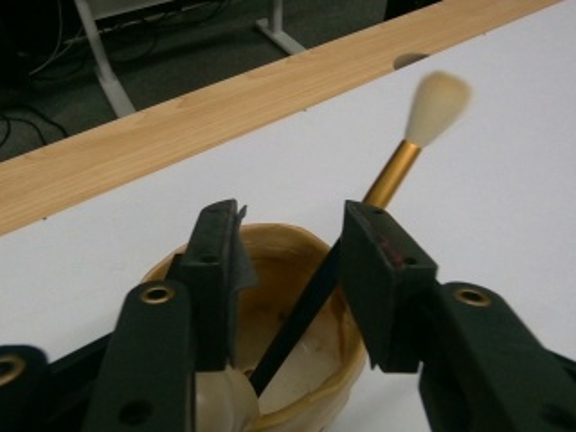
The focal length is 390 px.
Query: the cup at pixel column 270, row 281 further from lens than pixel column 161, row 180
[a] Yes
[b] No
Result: b
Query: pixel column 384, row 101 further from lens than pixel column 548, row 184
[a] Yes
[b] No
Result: a
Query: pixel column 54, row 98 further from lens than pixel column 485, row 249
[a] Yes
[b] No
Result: a
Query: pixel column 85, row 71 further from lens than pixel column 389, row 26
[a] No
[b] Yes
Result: b
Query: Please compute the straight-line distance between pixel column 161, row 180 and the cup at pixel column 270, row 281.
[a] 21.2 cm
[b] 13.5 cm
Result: b
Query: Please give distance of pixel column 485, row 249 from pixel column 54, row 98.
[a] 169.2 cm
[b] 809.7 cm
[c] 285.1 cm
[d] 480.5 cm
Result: a
